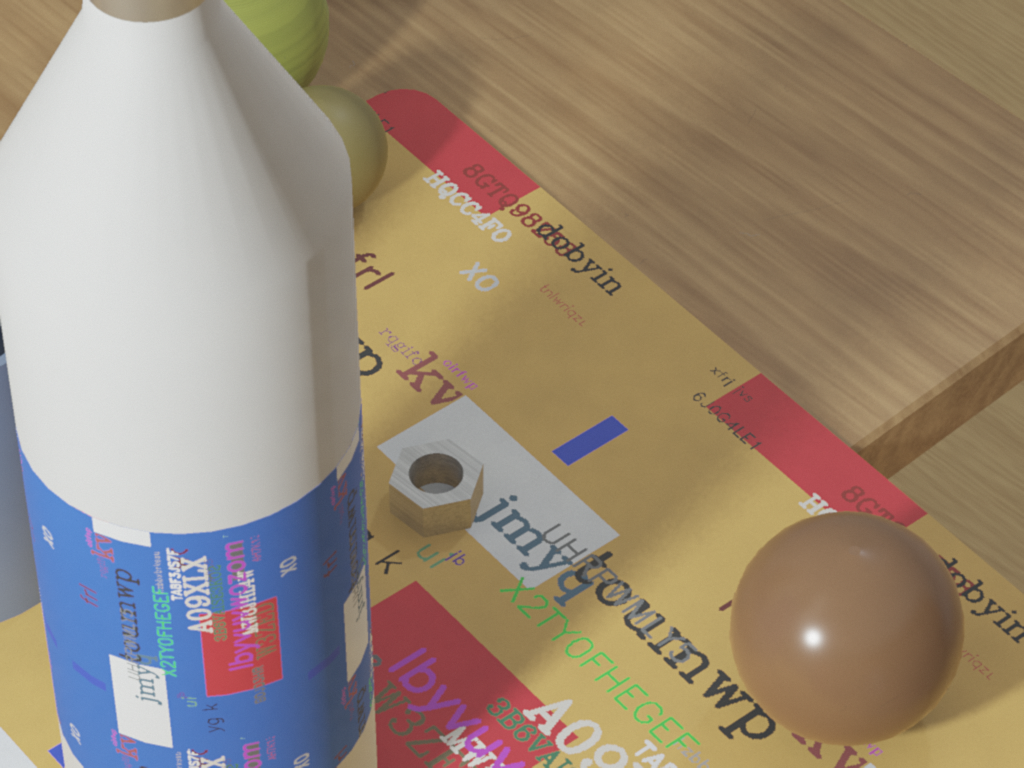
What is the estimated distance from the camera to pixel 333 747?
3.228ft

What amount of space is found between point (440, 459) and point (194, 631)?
0.200m

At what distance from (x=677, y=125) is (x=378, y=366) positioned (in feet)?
0.498

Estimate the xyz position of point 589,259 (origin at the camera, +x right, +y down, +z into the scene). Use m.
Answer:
(0.025, -0.041, 1.187)

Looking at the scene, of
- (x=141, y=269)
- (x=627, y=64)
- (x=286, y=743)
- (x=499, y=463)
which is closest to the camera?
(x=141, y=269)

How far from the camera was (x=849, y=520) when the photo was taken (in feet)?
3.354

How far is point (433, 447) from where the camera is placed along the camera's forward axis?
1110 millimetres

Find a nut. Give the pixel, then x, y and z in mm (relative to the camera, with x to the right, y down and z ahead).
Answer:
[431,470], at (-25, 27, 1114)

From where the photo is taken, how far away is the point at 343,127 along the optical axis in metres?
1.172

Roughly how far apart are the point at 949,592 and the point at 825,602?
0.039m

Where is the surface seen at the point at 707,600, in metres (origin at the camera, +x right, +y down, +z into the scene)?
(0.058, 0.065, 1.085)

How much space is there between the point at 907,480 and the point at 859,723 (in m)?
1.381

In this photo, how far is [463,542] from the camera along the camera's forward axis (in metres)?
1.101

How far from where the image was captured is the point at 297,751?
3.189 feet

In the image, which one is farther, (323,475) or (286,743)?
(286,743)

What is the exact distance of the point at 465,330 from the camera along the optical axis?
45.83 inches

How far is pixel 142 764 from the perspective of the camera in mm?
968

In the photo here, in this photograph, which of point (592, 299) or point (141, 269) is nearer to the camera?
point (141, 269)
